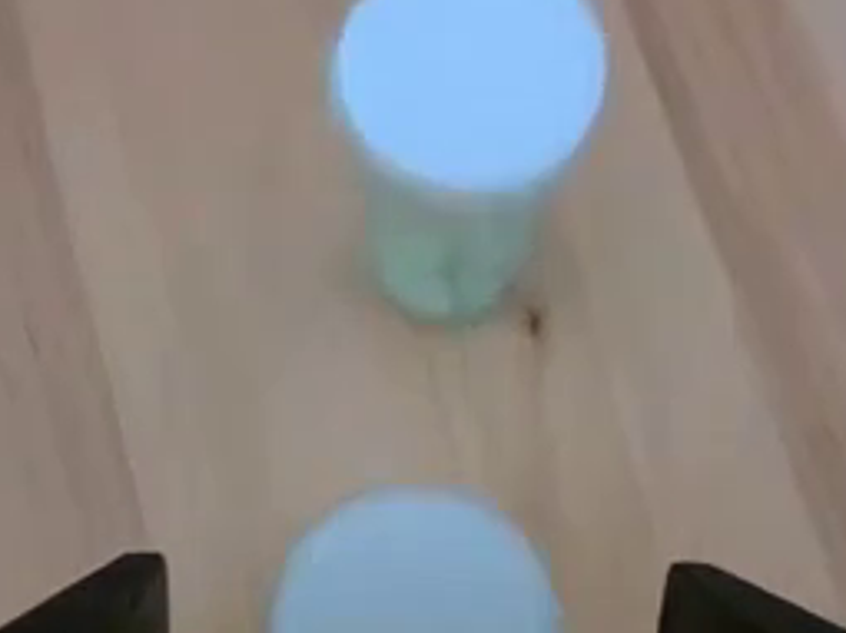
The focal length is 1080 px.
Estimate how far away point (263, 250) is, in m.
0.169
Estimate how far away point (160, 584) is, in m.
0.100
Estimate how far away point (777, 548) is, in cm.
15.6
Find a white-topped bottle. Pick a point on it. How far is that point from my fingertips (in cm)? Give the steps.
Where the fingertips would meet: at (420, 617), depth ~ 11.0 cm
White-topped bottle: at (469, 51), depth ~ 10.6 cm
Ahead = object depth - fingertip depth = 10.6 - 11.0 = -0.4 cm
Right of the fingertips ~ 0.5 cm
Down from the fingertips ~ -5.6 cm
Straight-line distance = sqrt(ahead**2 + right**2 + down**2) = sqrt((-0.4)**2 + 0.5**2 + (-5.6)**2) = 5.6 cm
